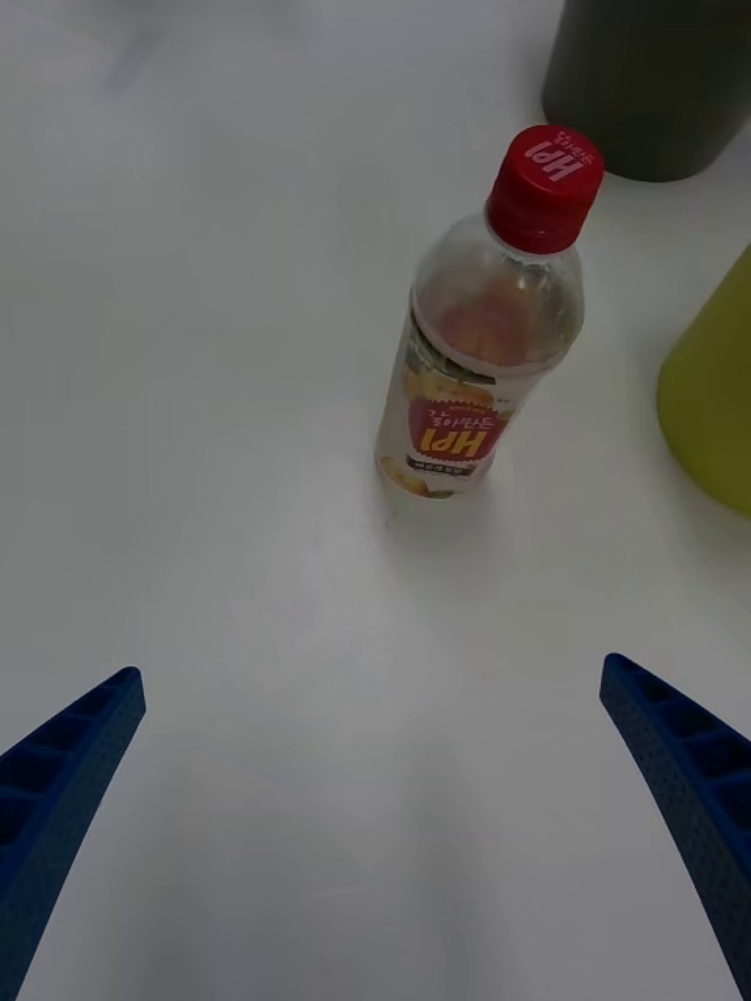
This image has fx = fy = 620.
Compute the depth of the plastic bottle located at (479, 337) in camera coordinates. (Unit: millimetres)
approximately 218 mm
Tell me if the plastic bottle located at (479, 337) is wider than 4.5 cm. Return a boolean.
true
